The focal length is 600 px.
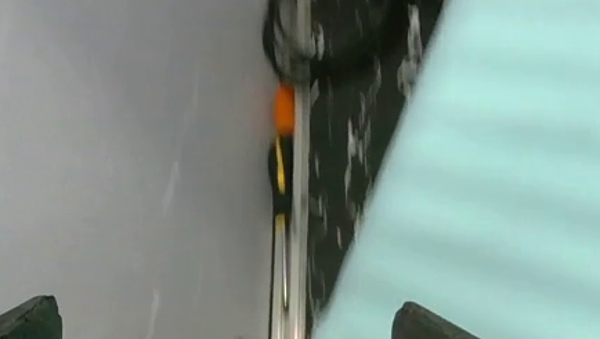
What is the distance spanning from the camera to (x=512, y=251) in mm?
264

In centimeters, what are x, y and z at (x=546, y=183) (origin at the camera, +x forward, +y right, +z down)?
(26.7, 10.4, 0.7)

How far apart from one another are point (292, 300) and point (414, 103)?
352 mm

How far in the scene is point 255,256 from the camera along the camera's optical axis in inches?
25.45

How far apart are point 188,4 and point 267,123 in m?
0.17

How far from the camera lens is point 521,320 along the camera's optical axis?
0.826 feet

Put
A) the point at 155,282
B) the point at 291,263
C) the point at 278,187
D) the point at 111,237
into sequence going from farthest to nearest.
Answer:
the point at 278,187
the point at 291,263
the point at 155,282
the point at 111,237

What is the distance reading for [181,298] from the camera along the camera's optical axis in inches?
20.69

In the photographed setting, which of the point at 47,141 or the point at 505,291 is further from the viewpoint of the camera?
the point at 47,141

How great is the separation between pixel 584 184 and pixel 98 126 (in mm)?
350

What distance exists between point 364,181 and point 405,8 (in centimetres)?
18.3

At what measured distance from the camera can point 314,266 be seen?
591mm

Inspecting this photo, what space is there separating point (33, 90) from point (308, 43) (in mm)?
344

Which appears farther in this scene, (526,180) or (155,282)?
(155,282)

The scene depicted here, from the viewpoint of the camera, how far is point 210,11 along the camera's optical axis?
640mm

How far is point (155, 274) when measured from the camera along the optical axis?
1.641 ft

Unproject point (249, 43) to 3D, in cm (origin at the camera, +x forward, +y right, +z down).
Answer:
(70.2, -6.0, -14.3)

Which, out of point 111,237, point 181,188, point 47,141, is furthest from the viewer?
point 181,188

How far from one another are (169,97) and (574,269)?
39.9 cm

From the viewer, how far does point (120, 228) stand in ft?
1.55

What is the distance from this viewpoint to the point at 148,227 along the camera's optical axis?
1.649 ft

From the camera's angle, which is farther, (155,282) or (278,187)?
(278,187)

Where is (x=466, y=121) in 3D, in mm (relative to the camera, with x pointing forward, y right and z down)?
(295, 77, -22)
